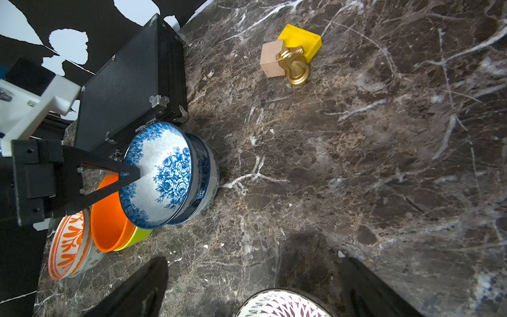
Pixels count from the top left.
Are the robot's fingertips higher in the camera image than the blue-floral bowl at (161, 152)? No.
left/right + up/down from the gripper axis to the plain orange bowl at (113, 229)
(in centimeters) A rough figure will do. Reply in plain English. In the gripper frame, pointing the fingers straight at the plain orange bowl at (113, 229) calls for a shift of 23cm left and 14cm down.
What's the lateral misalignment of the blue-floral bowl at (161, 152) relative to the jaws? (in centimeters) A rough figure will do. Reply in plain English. The lateral shift required before the jaws line up with the blue-floral bowl at (161, 152) is 12cm left.
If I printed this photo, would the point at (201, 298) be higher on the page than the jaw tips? No.
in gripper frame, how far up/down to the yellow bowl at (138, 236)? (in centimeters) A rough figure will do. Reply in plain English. The up/down offset of the yellow bowl at (138, 236) from the tool axis, in the gripper frame, is 12cm down.
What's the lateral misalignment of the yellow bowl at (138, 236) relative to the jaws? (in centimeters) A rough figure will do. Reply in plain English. The lateral shift required before the jaws line up with the yellow bowl at (138, 236) is 17cm left.
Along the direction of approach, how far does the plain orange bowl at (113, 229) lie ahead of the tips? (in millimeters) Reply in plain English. Depth-wise, along the approach, the plain orange bowl at (113, 229) lies in front of the fingers by 155mm.
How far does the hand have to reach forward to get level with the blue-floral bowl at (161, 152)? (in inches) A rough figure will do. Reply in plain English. Only counting the approach direction, the blue-floral bowl at (161, 152) is forward of the fingertip plane by 6in.
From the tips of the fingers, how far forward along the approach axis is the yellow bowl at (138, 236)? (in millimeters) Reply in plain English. Depth-wise, along the approach, the yellow bowl at (138, 236) lies in front of the fingers by 131mm.
